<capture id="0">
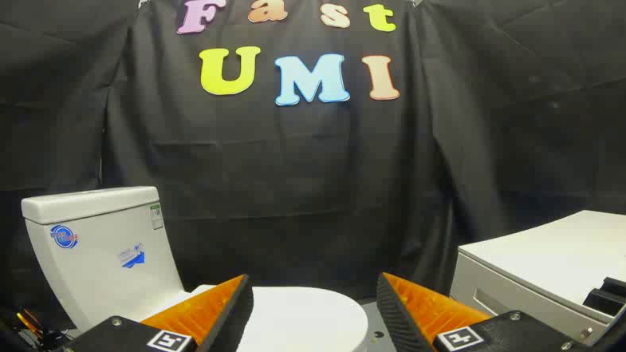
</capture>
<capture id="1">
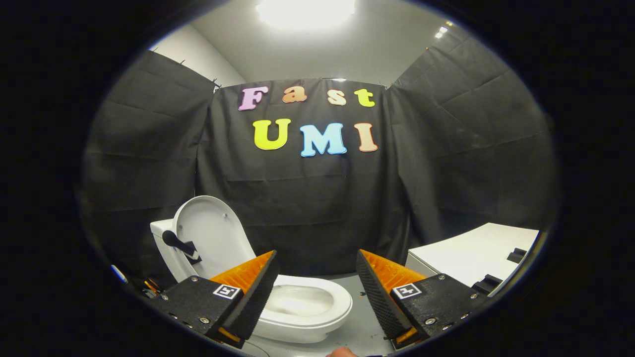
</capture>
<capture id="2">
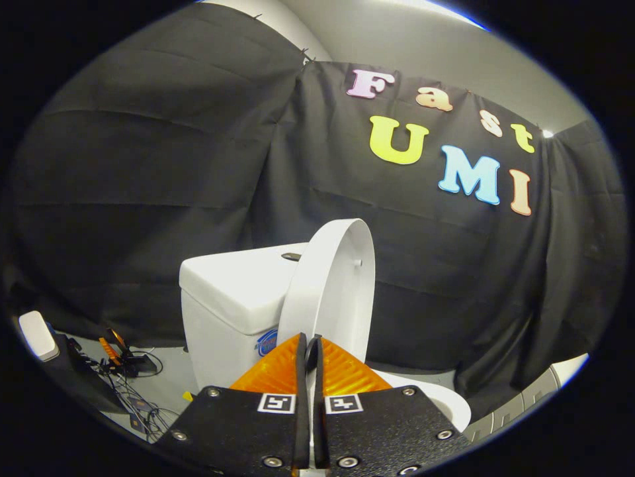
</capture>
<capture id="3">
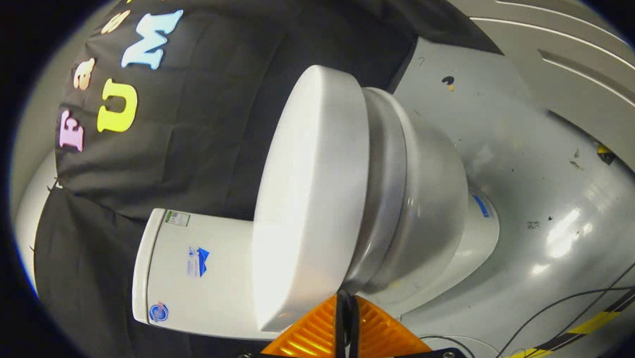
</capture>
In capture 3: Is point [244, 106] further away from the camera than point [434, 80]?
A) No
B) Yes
B) Yes
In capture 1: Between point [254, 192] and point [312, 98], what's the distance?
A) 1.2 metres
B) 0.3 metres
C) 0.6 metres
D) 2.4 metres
A) 1.2 metres
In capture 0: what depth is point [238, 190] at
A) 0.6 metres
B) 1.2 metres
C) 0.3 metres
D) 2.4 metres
B) 1.2 metres
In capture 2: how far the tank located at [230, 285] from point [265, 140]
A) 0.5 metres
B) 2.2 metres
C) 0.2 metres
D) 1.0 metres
D) 1.0 metres
